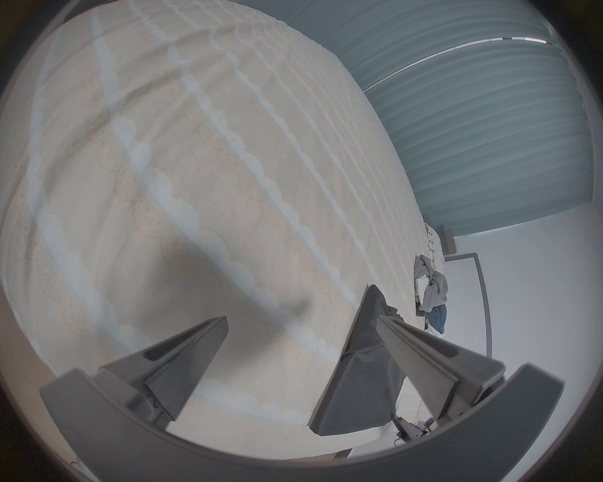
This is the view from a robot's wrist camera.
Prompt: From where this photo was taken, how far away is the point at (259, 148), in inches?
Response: About 5.7in

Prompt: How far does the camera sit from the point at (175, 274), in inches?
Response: About 3.2in

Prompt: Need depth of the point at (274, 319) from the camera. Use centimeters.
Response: About 12.3cm

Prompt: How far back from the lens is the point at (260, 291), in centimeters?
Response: About 12.0cm

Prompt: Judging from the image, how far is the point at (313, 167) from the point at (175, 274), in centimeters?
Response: About 18.8cm

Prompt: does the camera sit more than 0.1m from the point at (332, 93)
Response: Yes

